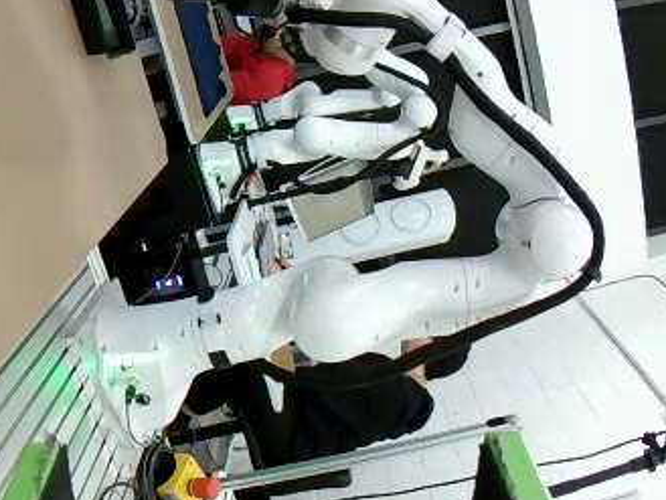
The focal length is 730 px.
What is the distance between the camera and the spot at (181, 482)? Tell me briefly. The camera is separated from the spot at (181, 482) by 1074 millimetres.
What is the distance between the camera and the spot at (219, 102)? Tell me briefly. The camera is separated from the spot at (219, 102) by 2510 millimetres.
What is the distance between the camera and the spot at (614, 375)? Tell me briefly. The camera is separated from the spot at (614, 375) by 4106 millimetres.
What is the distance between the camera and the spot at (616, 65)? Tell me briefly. The camera is separated from the spot at (616, 65) by 4624 millimetres.
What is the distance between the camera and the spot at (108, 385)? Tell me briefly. The camera is separated from the spot at (108, 385) by 956 millimetres.
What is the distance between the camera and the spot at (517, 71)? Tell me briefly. The camera is separated from the spot at (517, 71) by 4917 millimetres.
